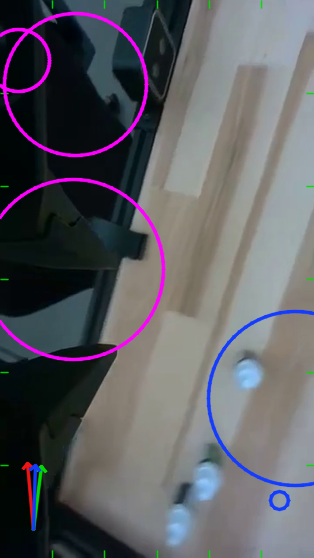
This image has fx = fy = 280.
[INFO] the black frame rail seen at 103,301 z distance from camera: 10.8 inches
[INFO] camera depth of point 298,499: 8.8 inches
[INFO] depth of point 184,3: 9.6 inches
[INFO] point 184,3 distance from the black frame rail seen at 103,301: 10.7 inches
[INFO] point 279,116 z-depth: 8.8 inches
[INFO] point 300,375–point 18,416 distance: 8.6 inches
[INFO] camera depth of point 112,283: 10.7 inches
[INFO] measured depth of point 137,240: 10.0 inches
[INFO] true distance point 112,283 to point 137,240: 1.9 inches
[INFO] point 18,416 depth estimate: 2.4 inches
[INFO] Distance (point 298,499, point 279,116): 12.1 inches
